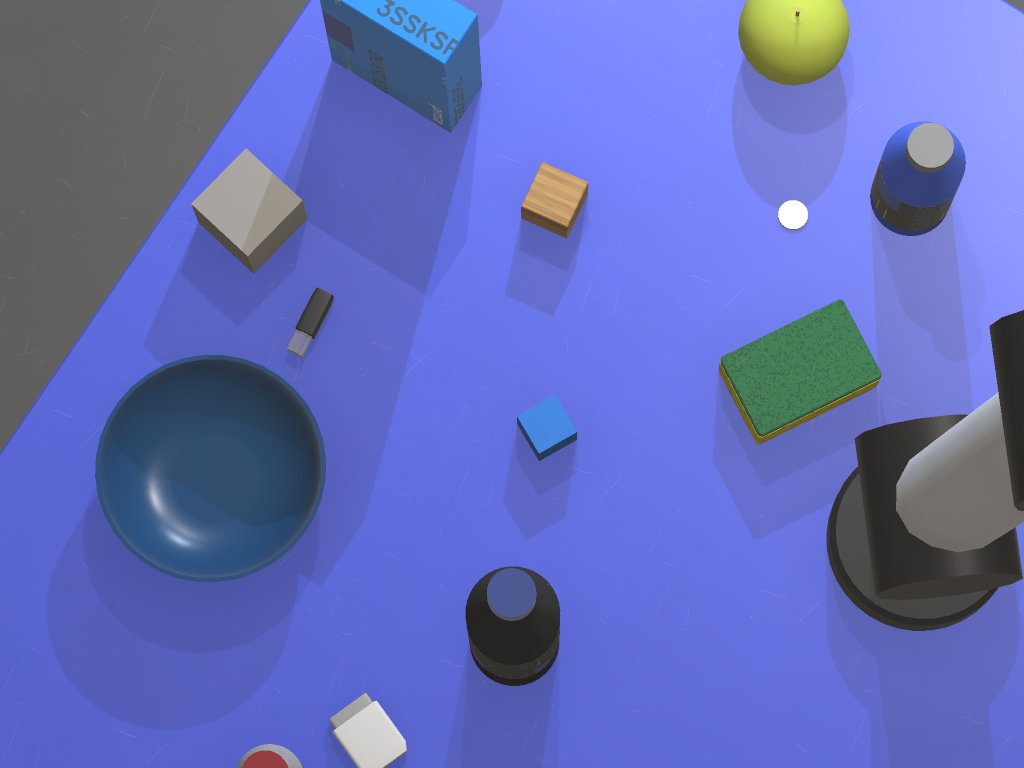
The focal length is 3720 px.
Straight-line distance, the cube seen at (249, 211) to the plug seen at (368, 734): 0.36 metres.
The photo places the plug seen at (368, 734) at a depth of 2.46 metres.
The cube seen at (249, 211) lies at roughly 2.49 metres from the camera.
Point (1022, 245) appears at a camera distance of 2.53 metres.
Measured from the camera, point (165, 189) sits behind point (882, 584) by 1.16 metres.
From where the picture was taken, the bottle seen at (513, 625) is about 2.29 metres away.
